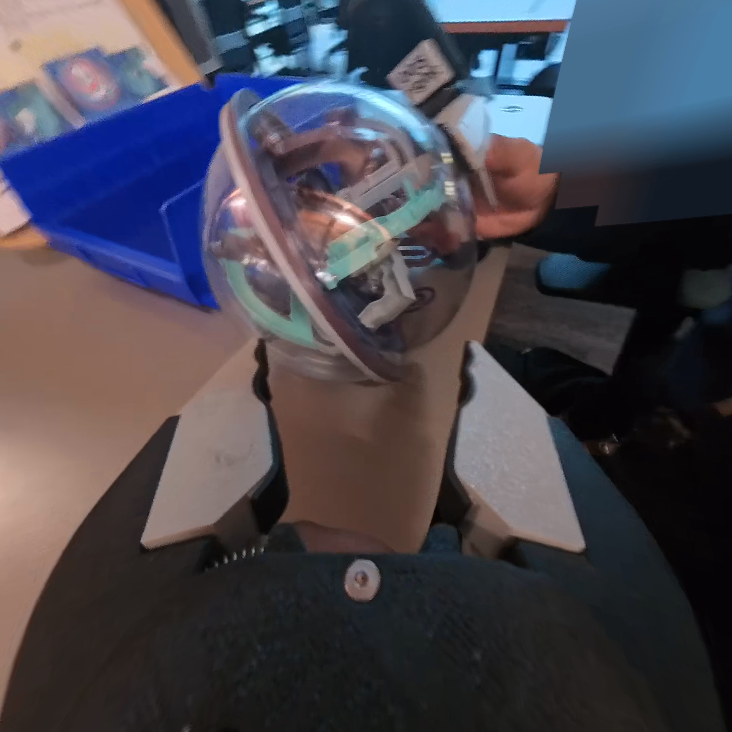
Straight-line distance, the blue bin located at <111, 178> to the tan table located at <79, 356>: 205 millimeters.
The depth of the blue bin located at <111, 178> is 328 millimeters.
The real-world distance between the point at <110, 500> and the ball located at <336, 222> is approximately 108 millimeters.
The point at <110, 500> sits 65 millimeters from the camera.
